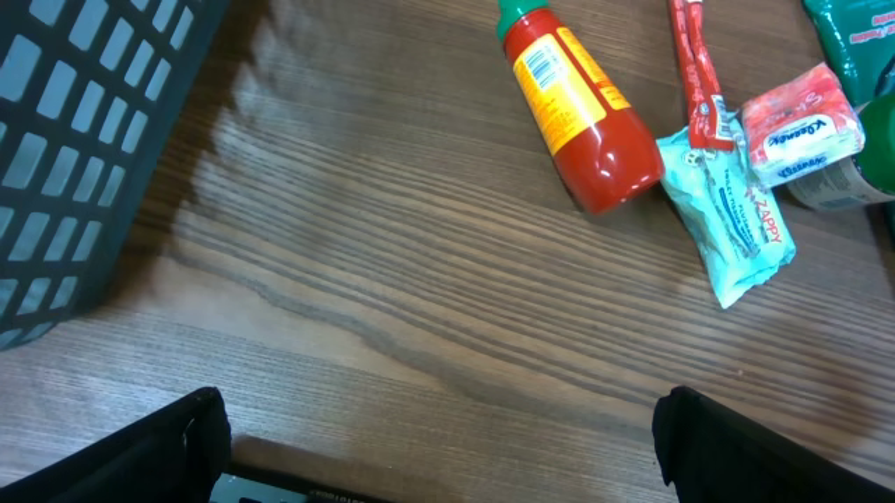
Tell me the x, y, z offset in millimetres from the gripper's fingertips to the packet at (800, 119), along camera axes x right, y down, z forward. (227, -119, 192)
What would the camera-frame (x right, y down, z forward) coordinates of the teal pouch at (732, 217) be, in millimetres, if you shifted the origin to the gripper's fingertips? (197, -58, 216)
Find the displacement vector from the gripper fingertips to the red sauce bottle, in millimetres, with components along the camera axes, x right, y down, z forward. (95, -106, 188)
